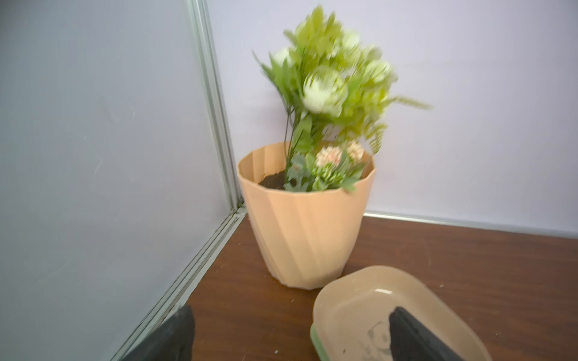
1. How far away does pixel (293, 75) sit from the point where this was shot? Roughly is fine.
22 cm
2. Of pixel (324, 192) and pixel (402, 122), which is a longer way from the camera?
Pixel (402, 122)
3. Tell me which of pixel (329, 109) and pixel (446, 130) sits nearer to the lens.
Pixel (329, 109)
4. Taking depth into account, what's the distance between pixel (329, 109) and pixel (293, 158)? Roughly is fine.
7 cm
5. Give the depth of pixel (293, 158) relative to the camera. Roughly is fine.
25 cm
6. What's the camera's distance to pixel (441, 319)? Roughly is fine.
22 cm
